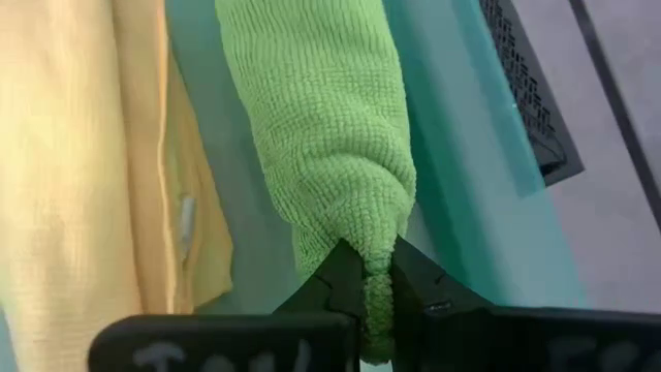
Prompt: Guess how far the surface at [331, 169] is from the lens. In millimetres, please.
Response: 103

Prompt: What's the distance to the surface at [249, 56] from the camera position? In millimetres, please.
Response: 122

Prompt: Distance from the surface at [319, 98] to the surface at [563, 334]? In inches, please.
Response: 4

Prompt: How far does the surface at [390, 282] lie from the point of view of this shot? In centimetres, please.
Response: 9

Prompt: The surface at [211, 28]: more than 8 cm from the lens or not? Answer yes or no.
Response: Yes

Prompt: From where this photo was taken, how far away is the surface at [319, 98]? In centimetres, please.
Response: 11

